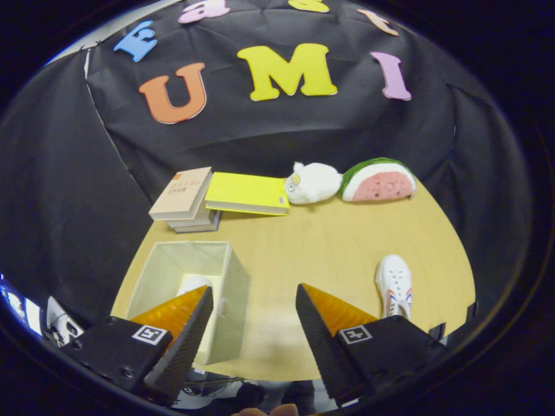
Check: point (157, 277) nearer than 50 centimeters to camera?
yes
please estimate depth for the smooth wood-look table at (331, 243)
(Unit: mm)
480 millimeters
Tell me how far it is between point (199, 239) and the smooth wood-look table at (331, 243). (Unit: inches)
16.0 inches
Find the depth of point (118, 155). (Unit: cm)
64.7 centimeters
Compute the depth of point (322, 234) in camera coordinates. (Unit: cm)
51.1 centimeters
